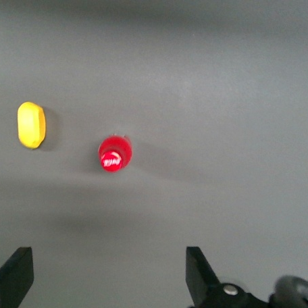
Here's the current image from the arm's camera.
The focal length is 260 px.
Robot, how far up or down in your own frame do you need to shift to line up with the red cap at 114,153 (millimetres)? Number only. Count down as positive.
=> -43
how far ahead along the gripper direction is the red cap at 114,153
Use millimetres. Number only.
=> 173
